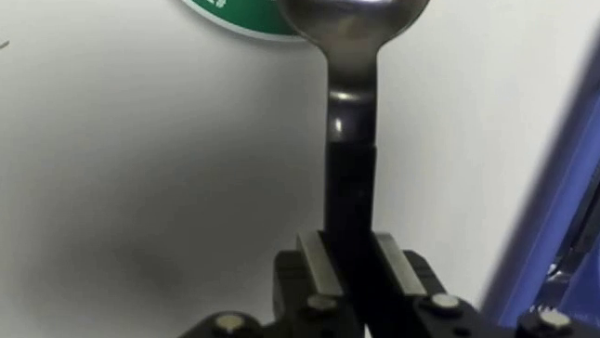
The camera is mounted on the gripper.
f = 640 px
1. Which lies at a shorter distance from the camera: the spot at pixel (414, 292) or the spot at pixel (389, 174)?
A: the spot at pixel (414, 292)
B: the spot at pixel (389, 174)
A
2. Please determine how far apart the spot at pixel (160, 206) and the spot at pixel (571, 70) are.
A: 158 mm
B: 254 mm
B
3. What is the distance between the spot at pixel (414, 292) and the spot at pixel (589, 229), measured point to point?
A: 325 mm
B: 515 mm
A
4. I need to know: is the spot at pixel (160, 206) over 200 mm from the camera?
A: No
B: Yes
B
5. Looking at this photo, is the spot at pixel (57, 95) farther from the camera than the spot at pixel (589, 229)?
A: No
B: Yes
A
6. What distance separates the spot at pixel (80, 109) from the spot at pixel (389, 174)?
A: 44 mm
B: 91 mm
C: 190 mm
C
